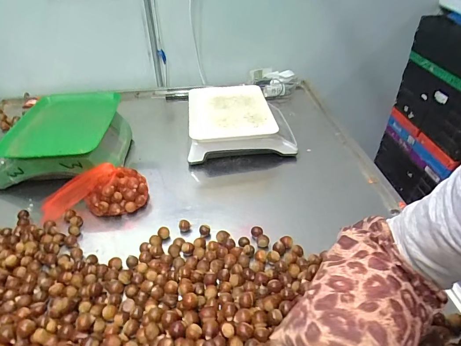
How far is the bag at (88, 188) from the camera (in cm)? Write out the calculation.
Edges: (42, 203), (149, 193)
True size ≈ 23.1 cm
Apparent size = sqrt((149 - 42)^2 + (203 - 193)^2) = 107 px
Focal length ≈ 320 px
Depth = focal length * true size / apparent size = 320 * 23.1 / 107 = 69.1 cm
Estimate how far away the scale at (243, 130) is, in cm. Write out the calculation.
Edges: (188, 132), (292, 132)
True size ≈ 28.6 cm
Apparent size = 292 - 188 = 104 px
Depth = focal length * true size / apparent size = 320 * 28.6 / 104 = 88.0 cm
